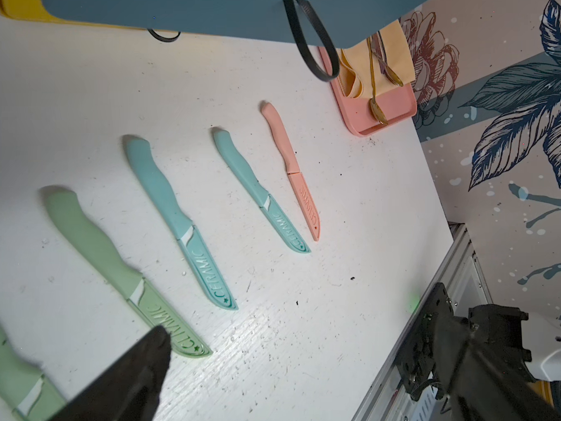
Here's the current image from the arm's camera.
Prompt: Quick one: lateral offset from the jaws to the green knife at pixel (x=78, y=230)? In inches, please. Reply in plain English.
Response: 6.5 in to the left to line up with the green knife at pixel (x=78, y=230).

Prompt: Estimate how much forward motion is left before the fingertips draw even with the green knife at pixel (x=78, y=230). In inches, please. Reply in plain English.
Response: Roughly 4.0 in ahead of the tips.

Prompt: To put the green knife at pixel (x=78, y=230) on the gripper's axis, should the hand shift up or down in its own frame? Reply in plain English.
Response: In the tool frame, pointing straight at the green knife at pixel (x=78, y=230) requires the gripper to move down.

